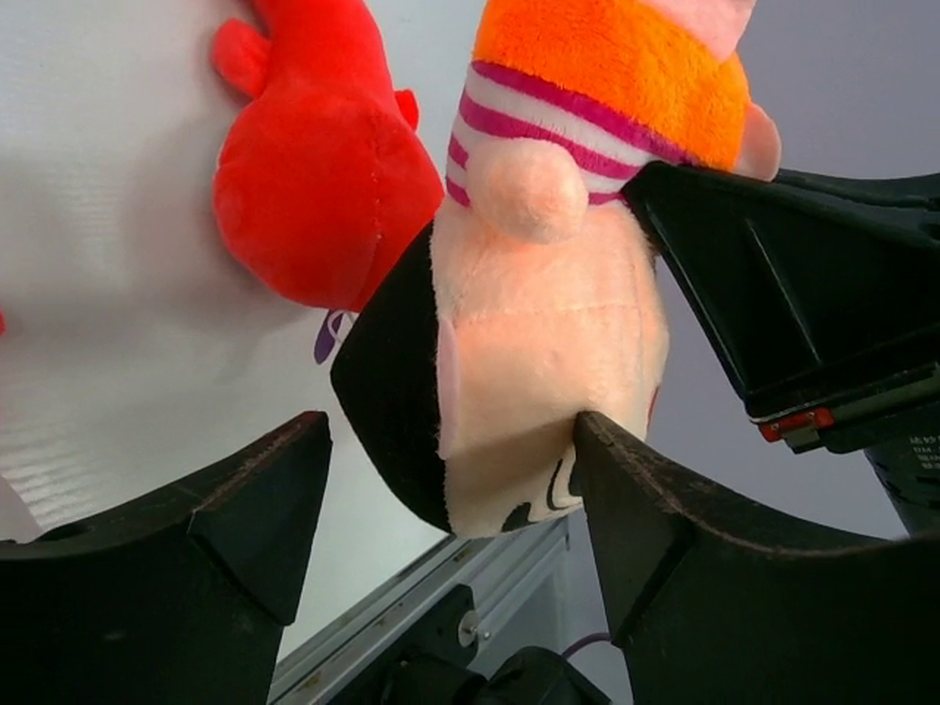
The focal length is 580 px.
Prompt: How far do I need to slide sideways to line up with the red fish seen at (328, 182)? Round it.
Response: It comes to 6 cm to the left.

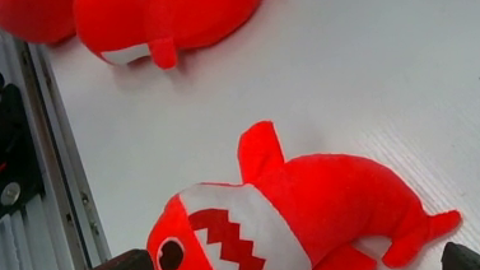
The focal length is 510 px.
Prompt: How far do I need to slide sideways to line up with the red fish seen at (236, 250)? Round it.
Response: It comes to 4 cm to the left.

